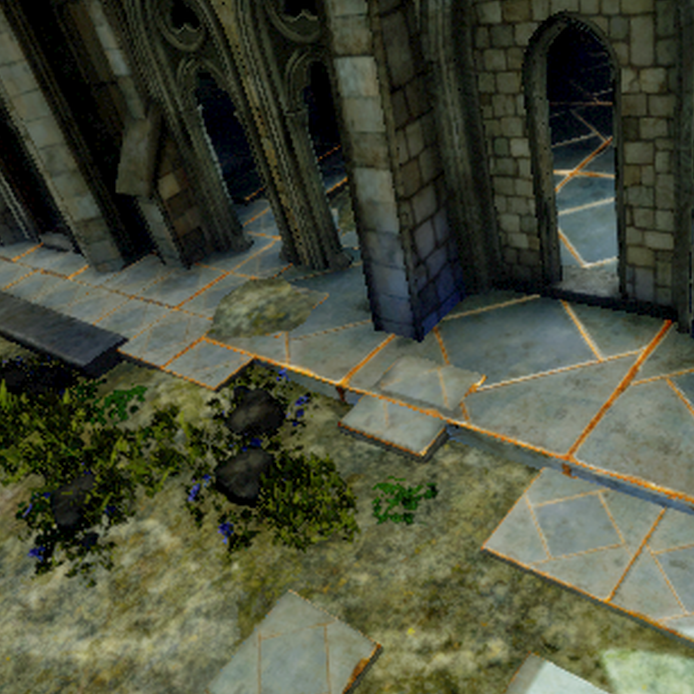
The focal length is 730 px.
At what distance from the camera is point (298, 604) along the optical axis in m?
5.86

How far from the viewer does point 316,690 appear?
5.22 m

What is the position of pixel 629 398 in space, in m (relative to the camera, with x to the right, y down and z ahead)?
(2.65, 0.49, 6.72)

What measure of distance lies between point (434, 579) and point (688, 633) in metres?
1.92

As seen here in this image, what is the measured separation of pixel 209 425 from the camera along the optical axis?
826cm

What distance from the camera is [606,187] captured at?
10.4 meters

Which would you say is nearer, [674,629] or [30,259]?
[674,629]

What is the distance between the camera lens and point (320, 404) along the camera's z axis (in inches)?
323

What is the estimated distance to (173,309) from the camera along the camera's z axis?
35.0 feet

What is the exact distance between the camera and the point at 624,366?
710cm

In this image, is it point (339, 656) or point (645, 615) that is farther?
point (339, 656)

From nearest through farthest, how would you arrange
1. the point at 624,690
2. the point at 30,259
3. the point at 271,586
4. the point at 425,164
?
the point at 624,690 → the point at 271,586 → the point at 425,164 → the point at 30,259

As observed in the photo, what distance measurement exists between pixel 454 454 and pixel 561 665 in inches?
94.5

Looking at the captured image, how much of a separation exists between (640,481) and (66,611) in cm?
539

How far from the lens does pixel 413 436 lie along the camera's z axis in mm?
7097

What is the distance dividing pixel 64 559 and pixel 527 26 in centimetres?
692

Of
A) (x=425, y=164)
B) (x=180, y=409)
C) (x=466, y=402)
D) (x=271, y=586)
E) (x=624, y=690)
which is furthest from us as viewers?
(x=180, y=409)

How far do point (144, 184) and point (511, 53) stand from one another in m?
5.88

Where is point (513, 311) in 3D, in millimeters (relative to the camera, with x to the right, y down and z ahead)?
(1934, -385, 8372)

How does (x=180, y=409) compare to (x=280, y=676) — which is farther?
(x=180, y=409)

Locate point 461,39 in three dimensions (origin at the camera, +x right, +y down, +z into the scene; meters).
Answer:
(1.14, -3.00, 7.32)

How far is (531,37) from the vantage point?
22.5 feet

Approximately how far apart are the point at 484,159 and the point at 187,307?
192 inches
